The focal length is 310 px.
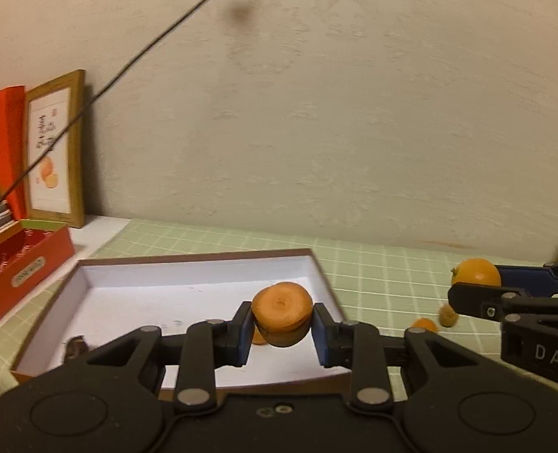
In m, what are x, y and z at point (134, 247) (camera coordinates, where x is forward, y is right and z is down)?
(0.482, -0.249, 0.034)

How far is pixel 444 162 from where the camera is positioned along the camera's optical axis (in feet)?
1.492

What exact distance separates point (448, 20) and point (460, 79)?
10.6 centimetres

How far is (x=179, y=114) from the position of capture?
1.713 feet

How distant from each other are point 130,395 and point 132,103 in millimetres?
616

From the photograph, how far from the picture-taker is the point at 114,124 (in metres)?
0.557

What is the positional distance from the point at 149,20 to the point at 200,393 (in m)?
0.638

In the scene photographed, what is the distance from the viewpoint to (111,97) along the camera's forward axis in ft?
1.753

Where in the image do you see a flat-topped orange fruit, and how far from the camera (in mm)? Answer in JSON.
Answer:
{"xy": [282, 316], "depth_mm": 138}

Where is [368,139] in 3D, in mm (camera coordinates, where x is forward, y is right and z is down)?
(472, 146, -144)

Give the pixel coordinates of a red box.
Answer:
[18,271]

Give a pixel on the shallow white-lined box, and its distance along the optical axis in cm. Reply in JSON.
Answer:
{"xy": [149, 299], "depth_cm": 36.2}

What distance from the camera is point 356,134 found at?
1.554 ft

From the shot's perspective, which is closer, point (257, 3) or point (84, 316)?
point (84, 316)

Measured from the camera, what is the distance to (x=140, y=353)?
7.7 centimetres

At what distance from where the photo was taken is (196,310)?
0.348 m

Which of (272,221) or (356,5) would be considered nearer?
(356,5)

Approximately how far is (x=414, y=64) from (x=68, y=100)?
67.8cm

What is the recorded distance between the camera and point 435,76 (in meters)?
0.403

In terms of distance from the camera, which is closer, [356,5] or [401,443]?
[401,443]
